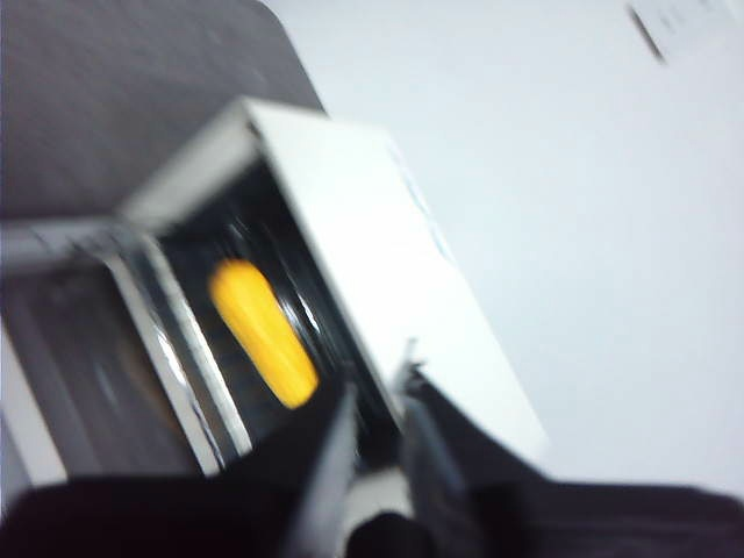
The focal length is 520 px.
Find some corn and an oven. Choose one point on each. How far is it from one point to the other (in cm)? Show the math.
Corn: at (265, 331), depth ≈ 40.4 cm
Oven: at (395, 256), depth ≈ 42.8 cm
Difference across the image ≈ 11.7 cm
Depth difference = 42.8 − 40.4 = 2.4 cm
Total distance = √(difference across the image² + depth difference²) = √(11.7² + 2.4²) = 11.9 cm
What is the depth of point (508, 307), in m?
0.812
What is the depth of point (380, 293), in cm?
38.5
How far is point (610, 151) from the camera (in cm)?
69.5
